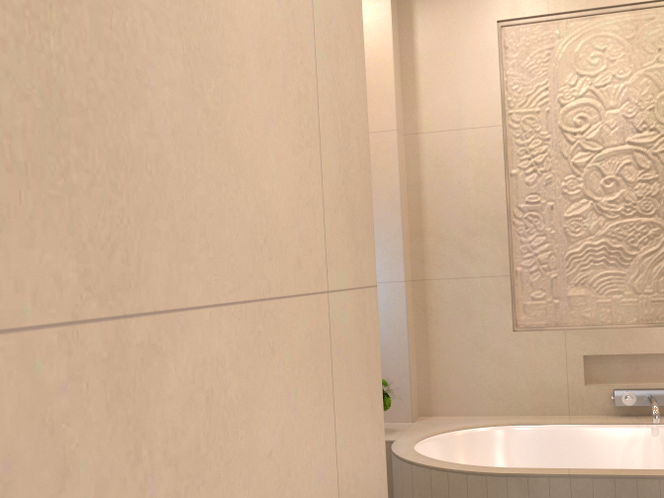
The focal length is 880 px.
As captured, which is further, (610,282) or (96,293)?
(610,282)

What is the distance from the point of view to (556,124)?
3.74m

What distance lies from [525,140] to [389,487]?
61.6 inches

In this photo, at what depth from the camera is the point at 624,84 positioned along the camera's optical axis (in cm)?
367

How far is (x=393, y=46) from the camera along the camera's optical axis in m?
3.75

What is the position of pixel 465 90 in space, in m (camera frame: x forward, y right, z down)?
(3.81, 0.57, -0.68)

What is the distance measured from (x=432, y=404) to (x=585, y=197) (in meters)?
1.10

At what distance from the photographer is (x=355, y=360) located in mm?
856

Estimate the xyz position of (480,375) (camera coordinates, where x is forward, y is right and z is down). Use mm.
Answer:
(3774, 639, 546)

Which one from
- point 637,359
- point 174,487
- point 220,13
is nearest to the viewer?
point 174,487

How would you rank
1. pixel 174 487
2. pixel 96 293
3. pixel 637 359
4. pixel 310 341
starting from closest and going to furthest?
pixel 96 293
pixel 174 487
pixel 310 341
pixel 637 359

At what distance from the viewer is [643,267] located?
3.63 m

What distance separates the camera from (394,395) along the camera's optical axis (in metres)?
3.51

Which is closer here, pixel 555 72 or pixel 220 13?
pixel 220 13

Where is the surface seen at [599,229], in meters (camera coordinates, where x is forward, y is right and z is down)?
(3.69, 1.12, -0.08)

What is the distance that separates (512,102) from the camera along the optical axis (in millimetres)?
3785

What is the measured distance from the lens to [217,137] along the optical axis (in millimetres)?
547

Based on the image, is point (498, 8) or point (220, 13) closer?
point (220, 13)

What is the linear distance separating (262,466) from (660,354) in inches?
132

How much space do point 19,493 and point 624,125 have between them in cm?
364

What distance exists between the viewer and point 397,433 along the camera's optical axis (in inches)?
137

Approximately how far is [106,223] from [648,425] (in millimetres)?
3401

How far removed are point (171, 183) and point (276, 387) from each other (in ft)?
0.67
